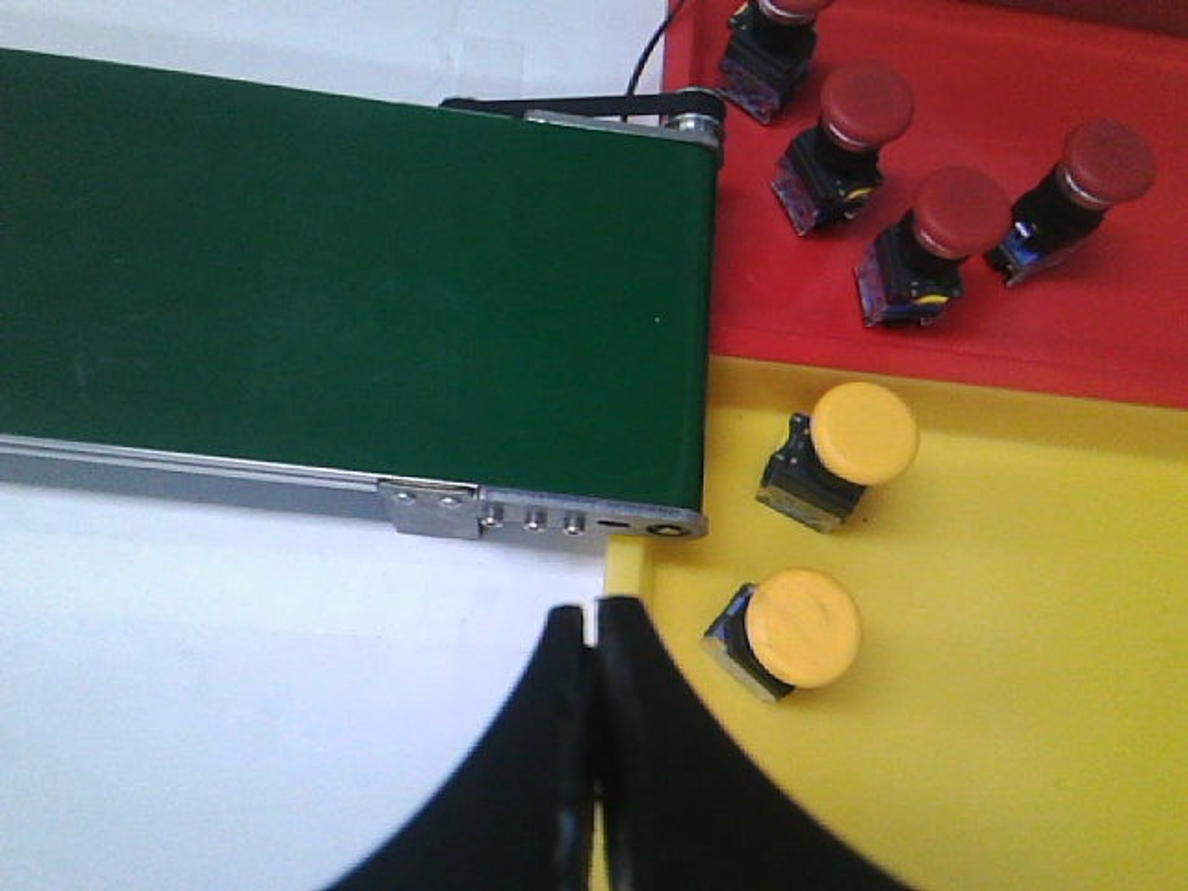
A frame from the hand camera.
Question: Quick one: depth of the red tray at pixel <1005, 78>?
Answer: 47.6 centimeters.

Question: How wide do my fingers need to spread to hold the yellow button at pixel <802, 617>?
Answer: 3.7 centimeters.

